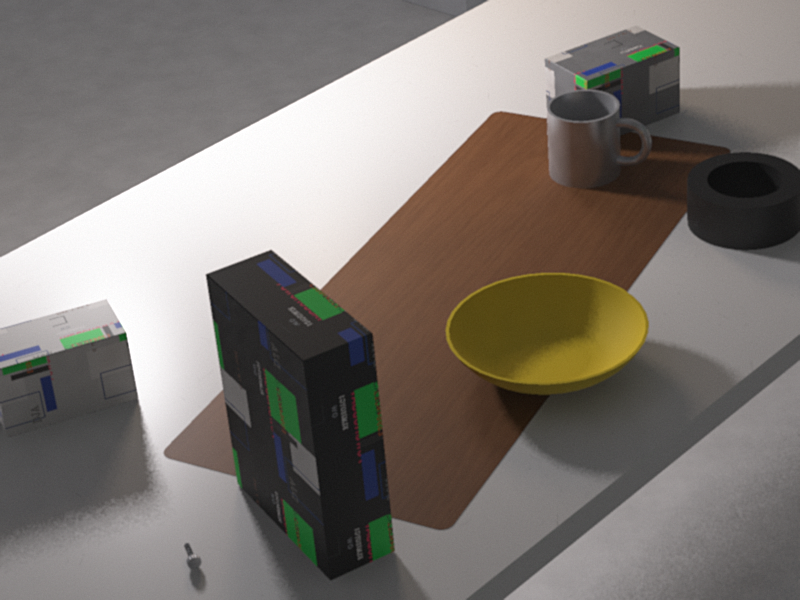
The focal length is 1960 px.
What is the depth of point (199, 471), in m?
1.693
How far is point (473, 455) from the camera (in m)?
1.681
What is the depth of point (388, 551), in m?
1.576
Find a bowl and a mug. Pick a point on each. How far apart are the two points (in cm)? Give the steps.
Bowl: pixel (547, 332), depth ≈ 182.6 cm
Mug: pixel (589, 139), depth ≈ 202.9 cm
Gap in the image plane ≈ 20.6 cm
Depth gap = 202.9 - 182.6 = 20.3 cm
Total distance = √(gap in the image plane² + depth gap²) = √(20.6² + 20.3²) = 28.9 cm
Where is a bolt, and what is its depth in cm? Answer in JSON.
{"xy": [192, 558], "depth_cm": 157.6}
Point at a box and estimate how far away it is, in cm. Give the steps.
Pixel: (303, 411)
Edges: (282, 258), (331, 580)
Size in pixels = √((331 - 282)² + (580 - 258)²) = 326 px
Physical size ≈ 25.9 cm
Depth = focal length × physical size / size in pixels = 1960 × 25.9 / 326 = 155.7 cm
